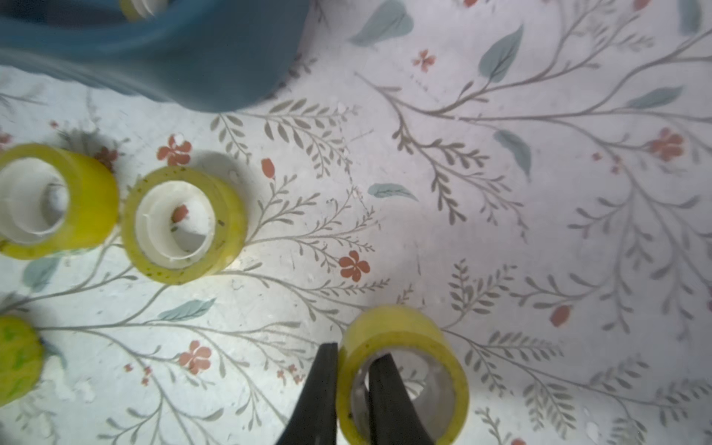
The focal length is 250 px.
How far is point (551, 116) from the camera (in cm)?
12.4
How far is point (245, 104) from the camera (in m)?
0.114
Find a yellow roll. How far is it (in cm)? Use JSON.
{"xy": [80, 229], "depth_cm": 11.3}
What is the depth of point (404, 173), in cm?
12.4
